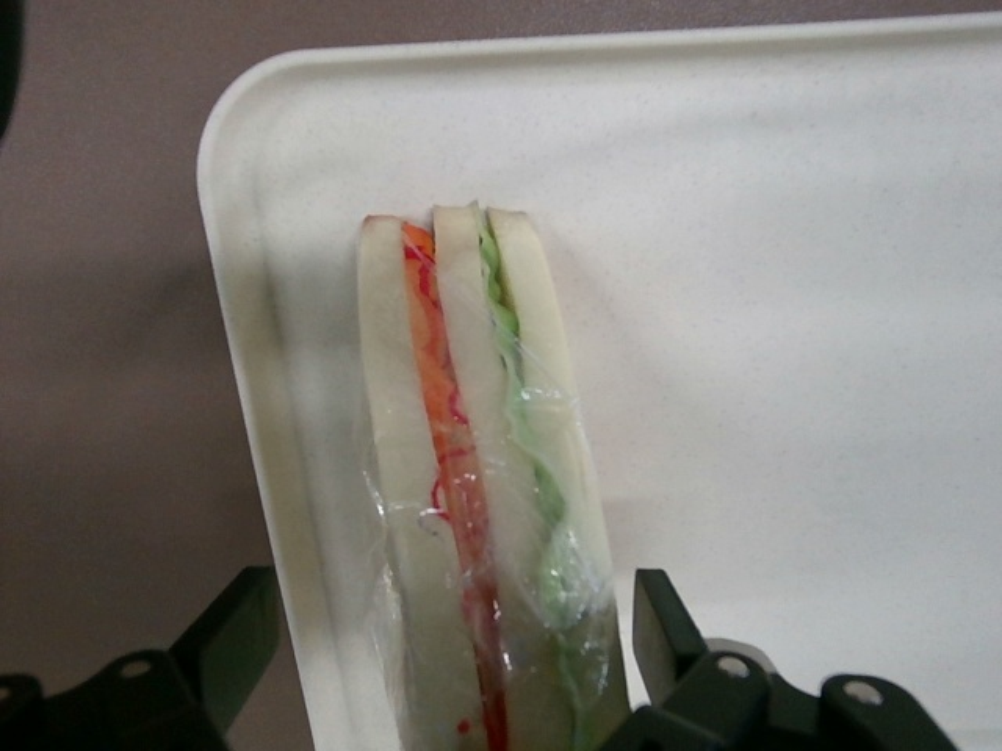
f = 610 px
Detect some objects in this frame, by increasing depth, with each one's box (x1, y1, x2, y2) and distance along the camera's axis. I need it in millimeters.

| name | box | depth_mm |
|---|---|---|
| wrapped sandwich | [359, 207, 628, 751] | 127 |
| white tray | [199, 14, 1002, 751] | 173 |

